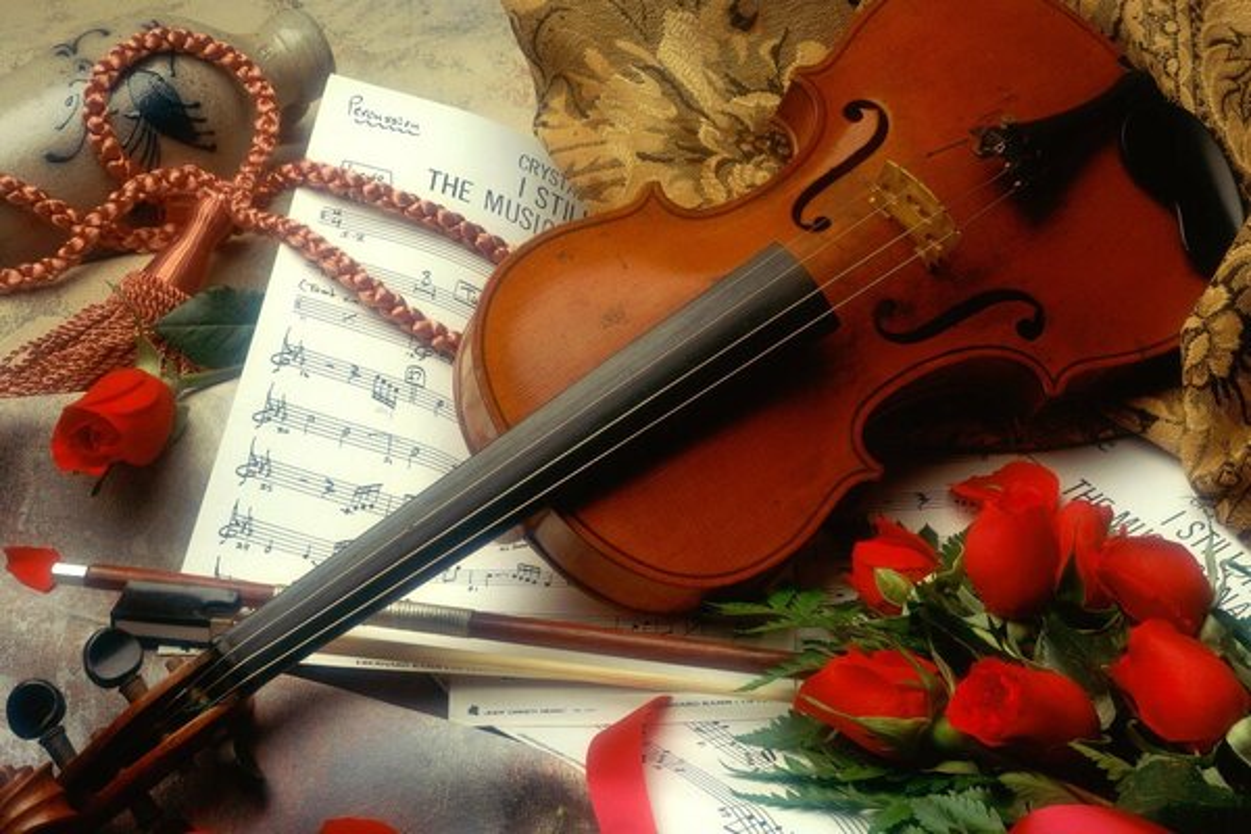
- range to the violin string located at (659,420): 74 cm.
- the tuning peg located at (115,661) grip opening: 2 cm.
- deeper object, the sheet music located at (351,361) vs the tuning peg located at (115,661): The sheet music.
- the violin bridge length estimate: 4 cm.
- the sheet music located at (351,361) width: 22 cm.
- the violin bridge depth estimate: 79 cm.
